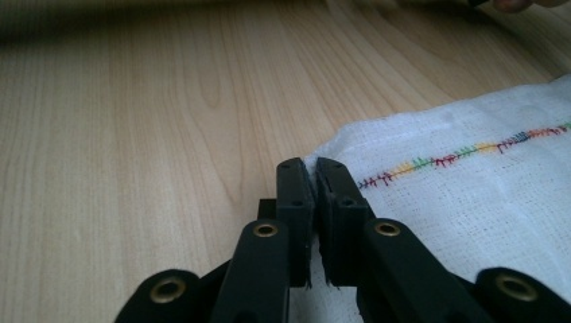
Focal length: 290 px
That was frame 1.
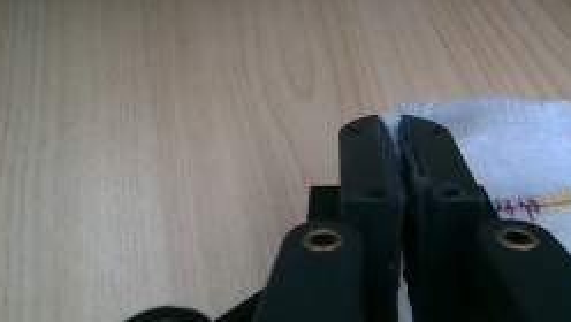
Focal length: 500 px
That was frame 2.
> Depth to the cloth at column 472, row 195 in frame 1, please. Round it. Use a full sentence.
The estimated depth of the cloth at column 472, row 195 in frame 1 from the camera is 5 inches.
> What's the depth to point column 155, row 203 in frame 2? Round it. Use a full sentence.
The camera sees point column 155, row 203 in frame 2 at a depth of 5 inches.
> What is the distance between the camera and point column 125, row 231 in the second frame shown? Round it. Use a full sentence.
The camera depth at point column 125, row 231 in the second frame shown is 5 inches.
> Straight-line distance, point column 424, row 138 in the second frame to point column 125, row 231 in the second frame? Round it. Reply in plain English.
Straight-line distance, point column 424, row 138 in the second frame to point column 125, row 231 in the second frame: 3 inches.
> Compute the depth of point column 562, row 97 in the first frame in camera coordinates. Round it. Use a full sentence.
Point column 562, row 97 in the first frame lies at roughly 6 inches from the camera.
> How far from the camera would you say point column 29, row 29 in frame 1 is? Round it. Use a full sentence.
Point column 29, row 29 in frame 1 lies at roughly 6 inches from the camera.
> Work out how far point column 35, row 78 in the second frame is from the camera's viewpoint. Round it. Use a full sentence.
The photo places point column 35, row 78 in the second frame at a depth of 6 inches.
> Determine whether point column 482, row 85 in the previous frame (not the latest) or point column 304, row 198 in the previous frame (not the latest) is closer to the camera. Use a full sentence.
From the camera's viewpoint, the closer of point column 482, row 85 in the previous frame (not the latest) and point column 304, row 198 in the previous frame (not the latest) is point column 304, row 198 in the previous frame (not the latest).
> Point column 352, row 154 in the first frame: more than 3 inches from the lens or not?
Yes.
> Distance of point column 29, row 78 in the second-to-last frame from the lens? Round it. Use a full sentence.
The distance between the camera and point column 29, row 78 in the second-to-last frame comes out to 5 inches.
